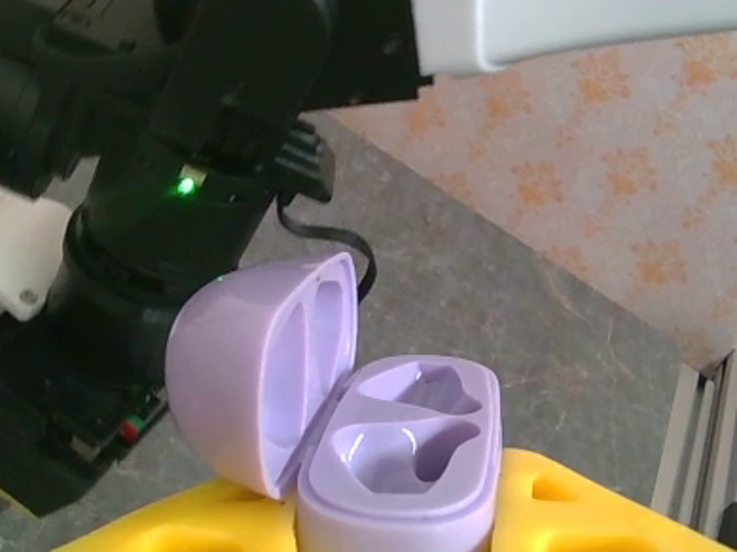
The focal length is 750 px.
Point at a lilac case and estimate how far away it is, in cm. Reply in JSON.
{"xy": [385, 450], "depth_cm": 8.4}
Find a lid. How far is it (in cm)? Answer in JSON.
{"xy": [264, 342], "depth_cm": 7.1}
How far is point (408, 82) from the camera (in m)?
0.20
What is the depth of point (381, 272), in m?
0.59
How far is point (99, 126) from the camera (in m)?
0.23
